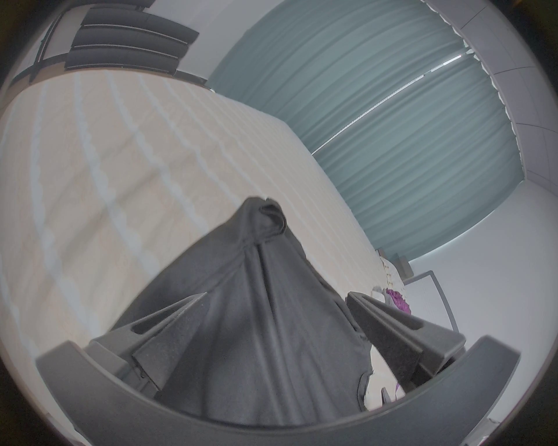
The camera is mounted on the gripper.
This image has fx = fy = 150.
> From the camera, how far is the spot at [220, 238]?
A. 17.5cm
B. 31.3cm
A. 17.5cm
> camera to the spot at [171, 109] distance pls
A. 21.9cm
B. 13.8cm
C. 55.5cm
D. 34.9cm
A. 21.9cm
> which is deeper the spot at [225, 348] or the spot at [403, 170]
A. the spot at [225, 348]
B. the spot at [403, 170]
B. the spot at [403, 170]
